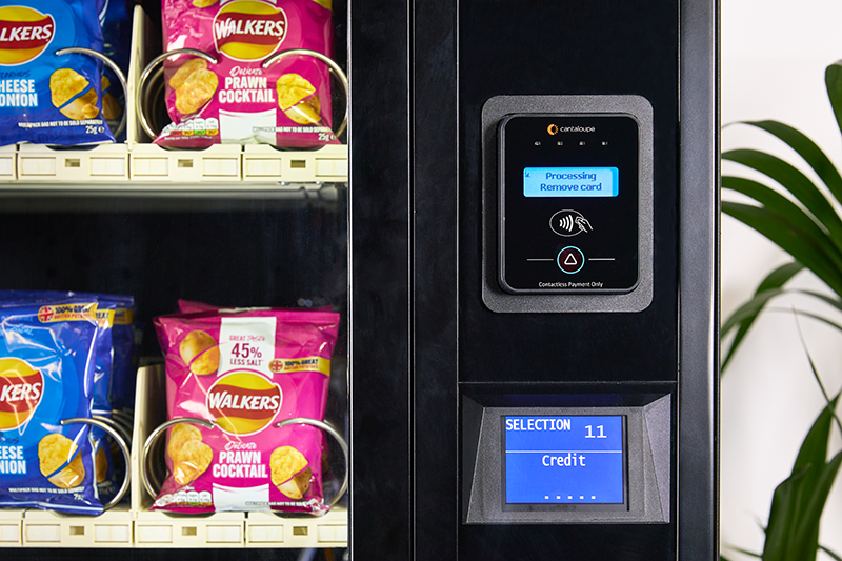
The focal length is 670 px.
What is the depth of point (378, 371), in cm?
45.6
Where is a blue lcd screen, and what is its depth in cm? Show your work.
Pixel: (564, 460)
Opposite edges: (505, 458), (624, 461)
Span in the image = √((624 - 505)² + (461 - 458)²) = 119 px
Real span ≈ 8.0 cm
Depth = focal length × real span / span in the image = 670 × 8.0 / 119 = 45.0 cm
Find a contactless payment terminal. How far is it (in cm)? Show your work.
Pixel: (569, 202)
Opposite edges: (567, 291), (569, 116)
Span in the image = √((569 - 567)² + (291 - 116)²) = 175 px
Real span ≈ 11.8 cm
Depth = focal length × real span / span in the image = 670 × 11.8 / 175 = 45.2 cm
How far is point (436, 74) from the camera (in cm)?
45.8
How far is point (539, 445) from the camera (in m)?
0.452
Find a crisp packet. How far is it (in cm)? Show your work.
Pixel: (245, 409)
Opposite edges: (233, 508), (258, 308)
Span in the image = √((258 - 233)² + (508 - 308)²) = 202 px
Real span ≈ 15.8 cm
Depth = focal length × real span / span in the image = 670 × 15.8 / 202 = 52.4 cm
